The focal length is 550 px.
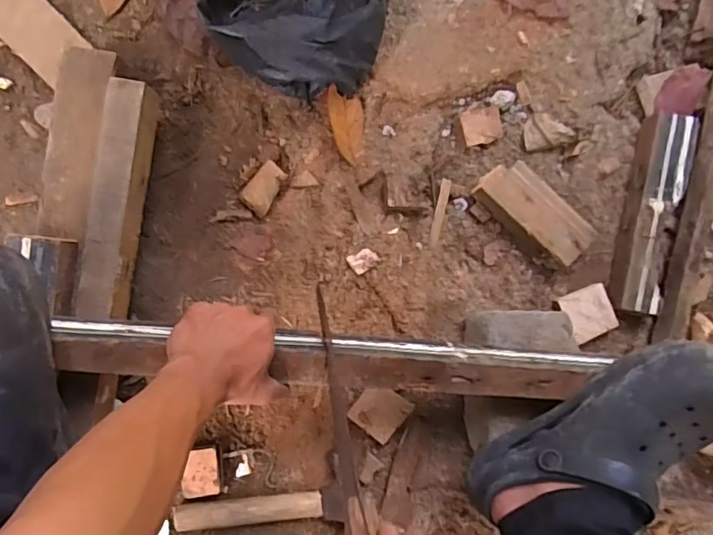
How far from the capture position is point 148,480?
26.3 centimetres

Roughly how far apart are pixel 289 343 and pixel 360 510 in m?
0.208

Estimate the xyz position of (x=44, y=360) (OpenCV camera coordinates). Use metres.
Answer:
(-0.255, 0.075, 0.409)

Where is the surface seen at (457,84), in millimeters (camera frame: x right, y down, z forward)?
(113, -214, 707)

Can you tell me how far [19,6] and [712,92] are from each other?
2.662ft

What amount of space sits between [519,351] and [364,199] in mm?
251

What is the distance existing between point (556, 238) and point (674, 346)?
0.620 ft

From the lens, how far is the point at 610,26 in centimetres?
76.7

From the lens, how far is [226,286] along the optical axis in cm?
62.8

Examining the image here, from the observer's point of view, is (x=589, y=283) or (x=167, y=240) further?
(x=589, y=283)

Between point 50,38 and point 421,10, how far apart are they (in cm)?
42.8

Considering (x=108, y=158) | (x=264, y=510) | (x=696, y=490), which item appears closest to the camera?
(x=108, y=158)

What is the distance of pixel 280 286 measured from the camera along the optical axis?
2.114 feet

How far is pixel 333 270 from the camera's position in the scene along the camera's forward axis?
26.15 inches

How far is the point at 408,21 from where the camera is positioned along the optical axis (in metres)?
0.693

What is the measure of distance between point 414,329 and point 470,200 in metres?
0.175

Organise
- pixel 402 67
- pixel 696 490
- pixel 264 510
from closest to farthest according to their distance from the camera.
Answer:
pixel 264 510 < pixel 402 67 < pixel 696 490

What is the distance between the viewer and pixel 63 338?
457 millimetres

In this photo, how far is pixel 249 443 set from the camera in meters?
0.626

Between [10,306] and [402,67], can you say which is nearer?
[10,306]

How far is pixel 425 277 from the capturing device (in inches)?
27.24

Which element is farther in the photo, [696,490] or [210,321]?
[696,490]

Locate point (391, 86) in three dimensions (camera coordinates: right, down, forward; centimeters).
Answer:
(3.4, -21.1, 68.7)
